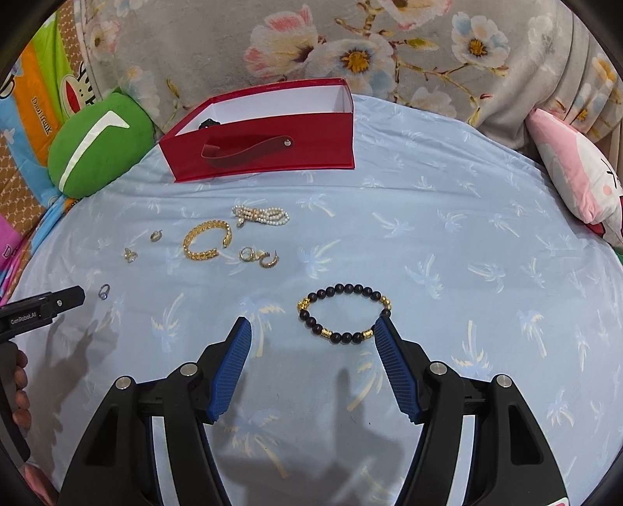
Operator: In this picture, how far from the camera is the surface at [489, 142]?
Robot: 16in
Operator: If I drew a straight line from the surface at [509, 345] to the surface at [489, 142], how long would it be?
Robot: 20in
Operator: which one is more distant the surface at [425, 376] or the surface at [327, 250]
Robot: the surface at [327, 250]
Operator: Guess how far the surface at [243, 249] is from the lens.
Robot: 9in
Operator: What distance separates the surface at [509, 345] from the camera?
Robot: 6in
Operator: Can you tell how far the surface at [171, 283] is from the camera?
Robot: 9in
